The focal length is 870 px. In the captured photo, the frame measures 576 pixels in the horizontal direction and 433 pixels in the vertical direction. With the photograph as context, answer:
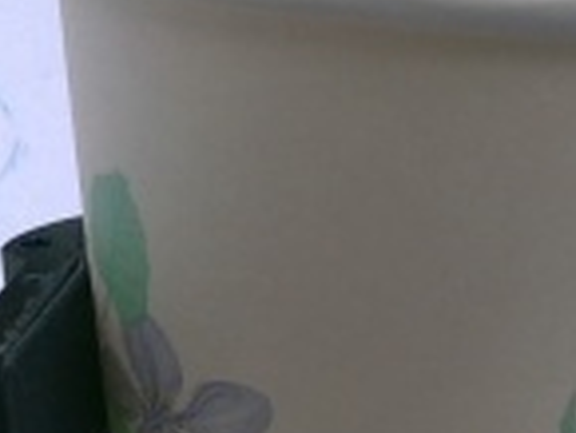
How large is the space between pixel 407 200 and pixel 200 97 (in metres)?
0.01

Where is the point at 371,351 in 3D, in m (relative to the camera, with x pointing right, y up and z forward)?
(0.006, -0.010, 0.061)

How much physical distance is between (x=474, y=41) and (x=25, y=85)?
0.616 ft

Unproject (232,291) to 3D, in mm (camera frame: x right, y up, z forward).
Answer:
(-4, -6, 63)

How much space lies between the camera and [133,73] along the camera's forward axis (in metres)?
0.06

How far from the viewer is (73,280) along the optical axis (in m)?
0.09

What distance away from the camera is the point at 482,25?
0.05m

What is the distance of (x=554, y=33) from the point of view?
0.158ft

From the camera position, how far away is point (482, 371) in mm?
61

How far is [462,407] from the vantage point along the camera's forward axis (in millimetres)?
62

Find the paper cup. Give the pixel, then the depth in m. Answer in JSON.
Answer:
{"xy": [407, 331], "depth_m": 0.059}

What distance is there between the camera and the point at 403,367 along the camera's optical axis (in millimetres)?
61

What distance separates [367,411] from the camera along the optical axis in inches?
2.49

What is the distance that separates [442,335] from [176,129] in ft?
0.08

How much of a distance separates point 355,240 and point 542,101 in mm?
15
